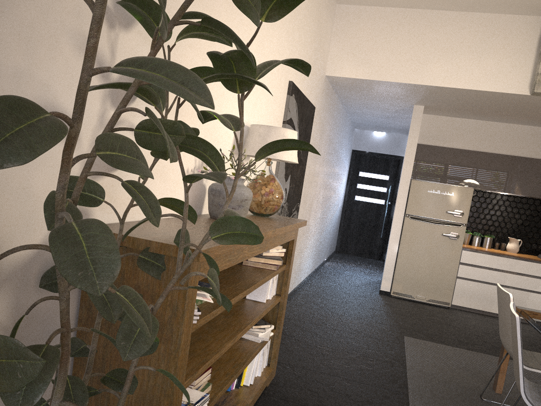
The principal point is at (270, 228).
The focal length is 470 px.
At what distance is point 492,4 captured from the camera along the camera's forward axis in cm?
487

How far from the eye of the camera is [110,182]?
175 cm

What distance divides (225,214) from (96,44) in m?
0.82

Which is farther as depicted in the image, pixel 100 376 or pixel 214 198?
pixel 214 198

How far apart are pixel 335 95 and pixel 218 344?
515cm

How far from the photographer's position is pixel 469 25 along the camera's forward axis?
5.15 m

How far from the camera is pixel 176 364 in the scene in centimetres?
160

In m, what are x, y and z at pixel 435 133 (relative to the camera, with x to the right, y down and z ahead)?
(2.49, -1.44, 7.08)

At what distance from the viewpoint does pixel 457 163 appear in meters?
6.70

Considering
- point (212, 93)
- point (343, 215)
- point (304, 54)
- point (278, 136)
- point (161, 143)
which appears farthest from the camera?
point (343, 215)

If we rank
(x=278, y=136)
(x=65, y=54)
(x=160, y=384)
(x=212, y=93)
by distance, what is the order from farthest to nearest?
(x=278, y=136), (x=212, y=93), (x=160, y=384), (x=65, y=54)

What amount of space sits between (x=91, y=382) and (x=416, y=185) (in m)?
5.65

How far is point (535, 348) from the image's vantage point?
207 inches

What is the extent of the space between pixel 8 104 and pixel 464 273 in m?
6.75

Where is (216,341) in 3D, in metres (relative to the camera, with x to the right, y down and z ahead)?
(-0.26, 0.55, 2.26)

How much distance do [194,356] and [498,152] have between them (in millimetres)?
6297

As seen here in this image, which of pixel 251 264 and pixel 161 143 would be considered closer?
pixel 161 143

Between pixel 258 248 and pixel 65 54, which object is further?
pixel 258 248

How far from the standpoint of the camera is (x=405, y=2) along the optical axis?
516 cm

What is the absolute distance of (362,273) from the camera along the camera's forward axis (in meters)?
8.35

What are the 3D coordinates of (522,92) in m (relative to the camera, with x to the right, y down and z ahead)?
(2.73, -1.47, 5.06)

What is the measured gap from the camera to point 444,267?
6503mm

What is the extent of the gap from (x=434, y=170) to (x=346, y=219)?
370 centimetres
